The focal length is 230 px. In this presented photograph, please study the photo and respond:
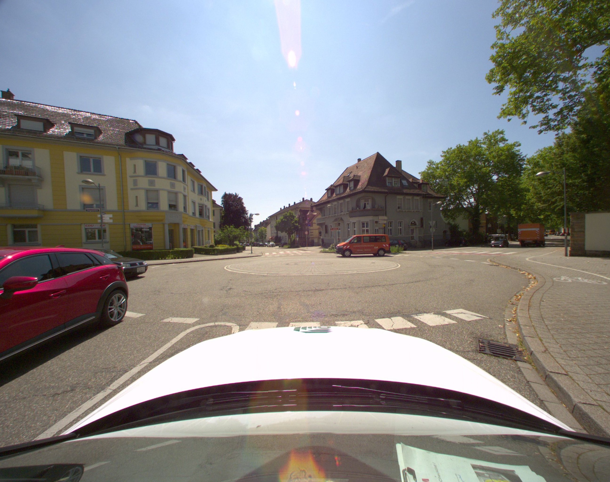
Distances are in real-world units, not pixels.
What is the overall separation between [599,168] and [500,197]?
2476 centimetres

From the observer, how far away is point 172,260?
743 inches

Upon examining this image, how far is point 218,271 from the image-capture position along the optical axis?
10.8m

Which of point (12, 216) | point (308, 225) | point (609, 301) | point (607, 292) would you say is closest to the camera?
point (609, 301)

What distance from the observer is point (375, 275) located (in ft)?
28.5

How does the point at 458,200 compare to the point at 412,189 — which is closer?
the point at 412,189

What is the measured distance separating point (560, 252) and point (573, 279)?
1579 cm

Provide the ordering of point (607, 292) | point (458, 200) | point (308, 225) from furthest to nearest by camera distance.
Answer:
point (308, 225) → point (458, 200) → point (607, 292)

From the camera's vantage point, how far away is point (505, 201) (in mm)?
34824

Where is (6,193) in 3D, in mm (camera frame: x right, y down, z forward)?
(-25895, -3888, 19508)

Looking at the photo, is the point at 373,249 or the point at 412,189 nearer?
the point at 373,249

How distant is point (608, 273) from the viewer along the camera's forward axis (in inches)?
323

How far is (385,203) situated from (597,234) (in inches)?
838

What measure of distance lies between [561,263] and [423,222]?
26.3 meters

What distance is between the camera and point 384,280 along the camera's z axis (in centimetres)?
778

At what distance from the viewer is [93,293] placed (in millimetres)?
3706

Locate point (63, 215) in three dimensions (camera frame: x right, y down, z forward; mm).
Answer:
(-22697, -2193, 21105)

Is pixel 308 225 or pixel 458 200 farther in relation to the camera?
pixel 308 225

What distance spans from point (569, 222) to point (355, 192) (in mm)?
21387

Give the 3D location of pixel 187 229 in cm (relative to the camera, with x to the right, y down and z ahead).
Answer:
(-1569, -128, 2933)

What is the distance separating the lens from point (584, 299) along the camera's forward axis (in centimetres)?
495

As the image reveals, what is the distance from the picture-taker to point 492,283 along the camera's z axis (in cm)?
725

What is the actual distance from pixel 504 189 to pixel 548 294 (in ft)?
141
